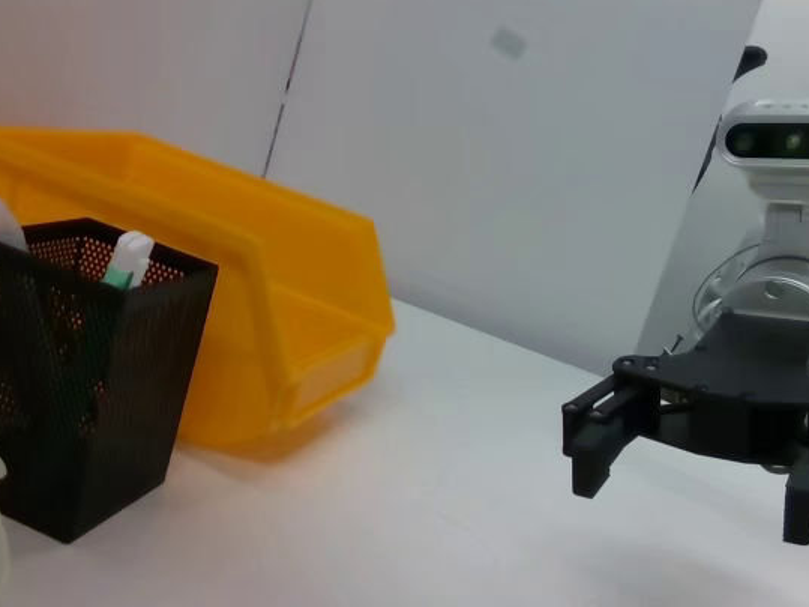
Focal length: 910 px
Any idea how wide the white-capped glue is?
About 1.4 cm across.

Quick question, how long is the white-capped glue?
Probably 2.3 cm.

